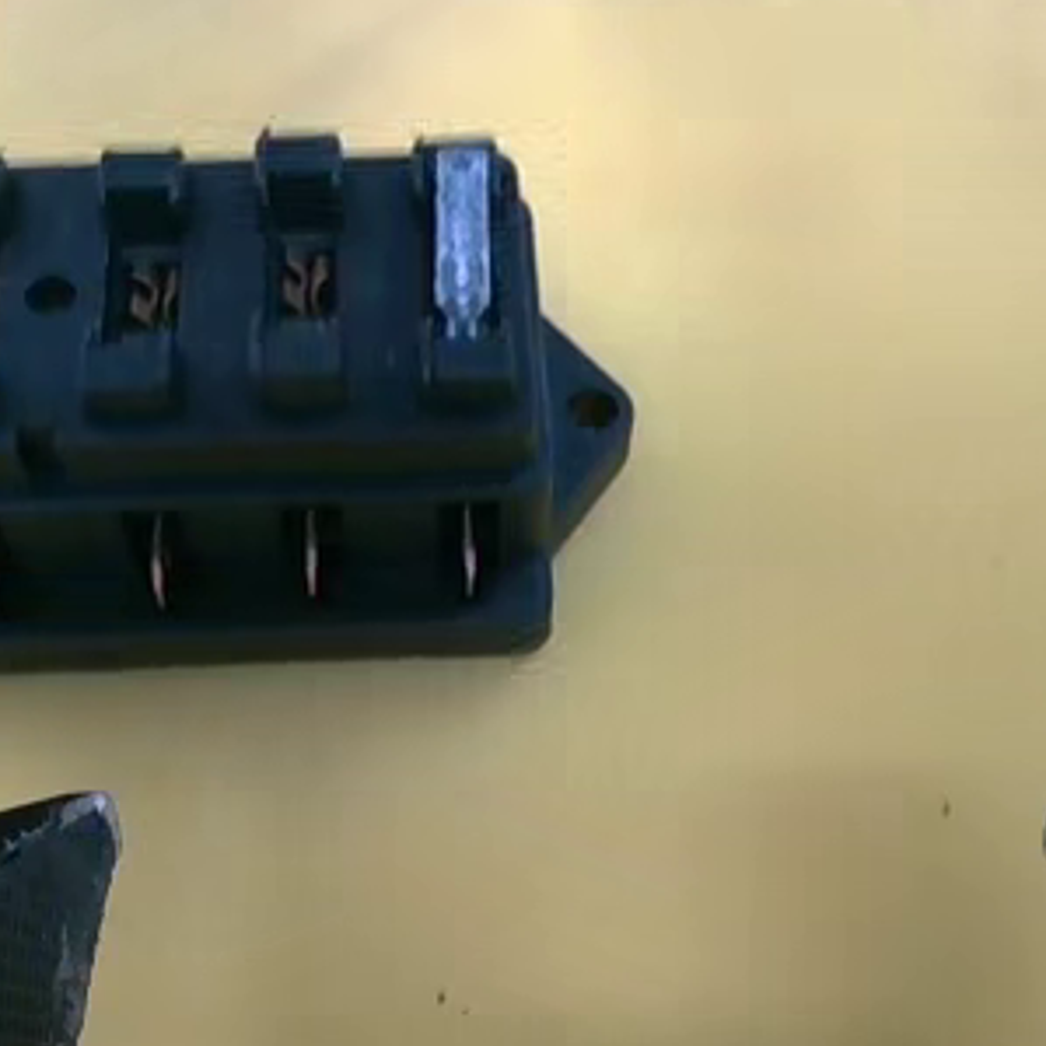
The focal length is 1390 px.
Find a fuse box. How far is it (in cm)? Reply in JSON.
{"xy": [54, 421], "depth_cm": 11.7}
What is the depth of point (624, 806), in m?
0.128
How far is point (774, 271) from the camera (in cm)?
15.6
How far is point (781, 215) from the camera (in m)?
0.160
